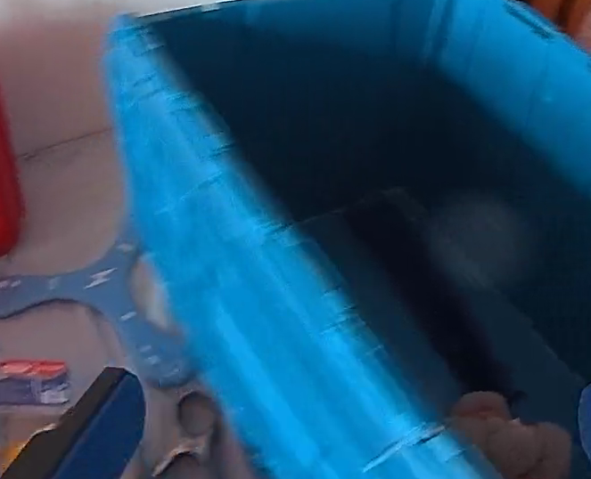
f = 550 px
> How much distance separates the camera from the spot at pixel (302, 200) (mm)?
It's 655 millimeters away.
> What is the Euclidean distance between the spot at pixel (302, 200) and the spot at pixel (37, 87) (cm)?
Looks like 38.6 centimeters.
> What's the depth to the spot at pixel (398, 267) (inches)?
It's about 25.4 inches away.
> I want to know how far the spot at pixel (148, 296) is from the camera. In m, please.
That's 0.579 meters.
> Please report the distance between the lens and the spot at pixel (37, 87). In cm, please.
Maybe 65.4 centimeters.
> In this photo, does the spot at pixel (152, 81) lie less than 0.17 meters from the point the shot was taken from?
No.
